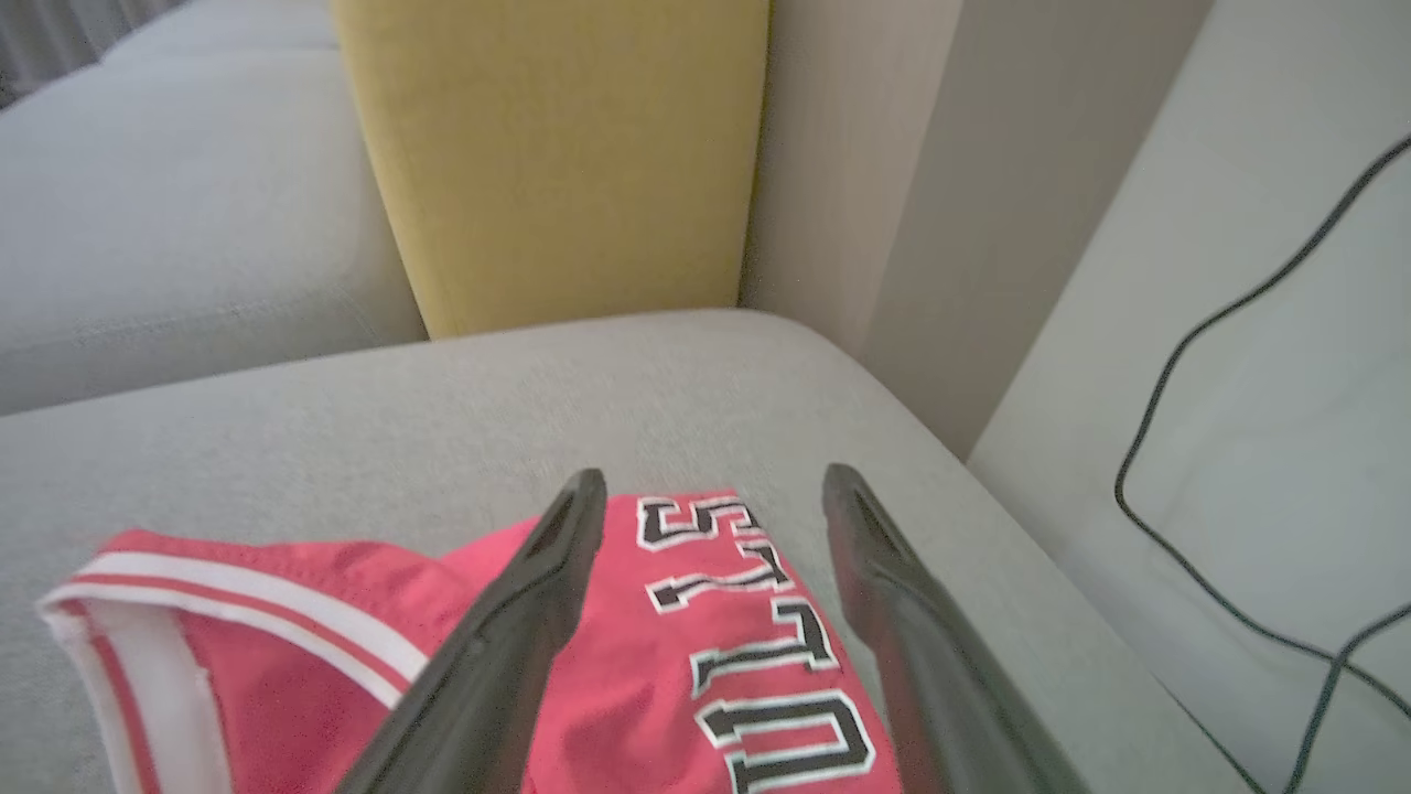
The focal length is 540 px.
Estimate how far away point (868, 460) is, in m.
0.304
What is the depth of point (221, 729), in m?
0.132
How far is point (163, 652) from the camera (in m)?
0.129
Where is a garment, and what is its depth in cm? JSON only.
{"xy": [247, 648], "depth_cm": 13.6}
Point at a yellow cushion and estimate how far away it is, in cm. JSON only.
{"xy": [560, 111], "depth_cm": 37.7}
